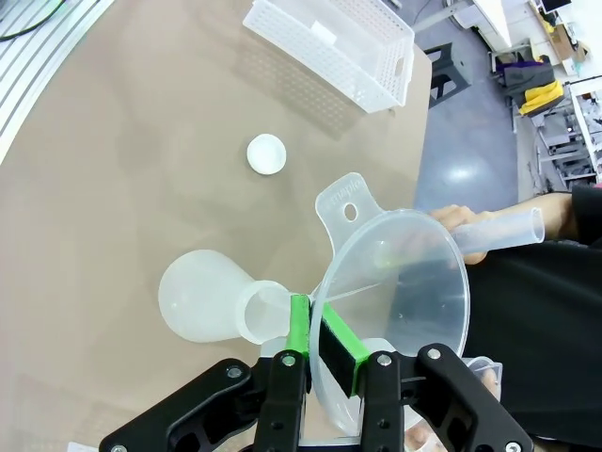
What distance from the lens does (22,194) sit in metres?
0.272

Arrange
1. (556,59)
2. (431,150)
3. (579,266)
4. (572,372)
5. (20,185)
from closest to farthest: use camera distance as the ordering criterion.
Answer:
(20,185) → (572,372) → (579,266) → (431,150) → (556,59)

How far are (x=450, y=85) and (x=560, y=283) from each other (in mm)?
2143

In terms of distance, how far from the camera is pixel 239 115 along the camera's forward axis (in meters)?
0.429

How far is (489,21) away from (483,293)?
1329 millimetres

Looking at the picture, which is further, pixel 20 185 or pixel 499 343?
pixel 499 343

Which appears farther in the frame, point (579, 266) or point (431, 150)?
point (431, 150)

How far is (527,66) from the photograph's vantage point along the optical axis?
2.606 m

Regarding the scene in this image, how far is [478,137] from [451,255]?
3050 mm

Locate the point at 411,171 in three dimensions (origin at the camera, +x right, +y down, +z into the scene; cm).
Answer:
(20.7, -11.4, 62.0)

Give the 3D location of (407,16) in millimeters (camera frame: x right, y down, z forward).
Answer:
(864, -1762, 2317)

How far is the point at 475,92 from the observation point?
2.797 metres

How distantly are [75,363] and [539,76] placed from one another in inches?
152.82

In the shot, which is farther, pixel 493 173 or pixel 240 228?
pixel 493 173

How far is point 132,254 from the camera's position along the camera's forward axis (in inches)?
13.35

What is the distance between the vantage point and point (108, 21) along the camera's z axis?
32.9cm

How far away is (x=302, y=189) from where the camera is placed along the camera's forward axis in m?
0.475

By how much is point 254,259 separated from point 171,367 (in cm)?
16.7

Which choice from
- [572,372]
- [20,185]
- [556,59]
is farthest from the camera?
[556,59]

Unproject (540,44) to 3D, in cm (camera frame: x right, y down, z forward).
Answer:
(250.0, -196.2, 255.9)

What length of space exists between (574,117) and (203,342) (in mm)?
5253

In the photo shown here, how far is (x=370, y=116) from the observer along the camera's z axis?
57.2 centimetres

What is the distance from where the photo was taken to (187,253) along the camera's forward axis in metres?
0.375
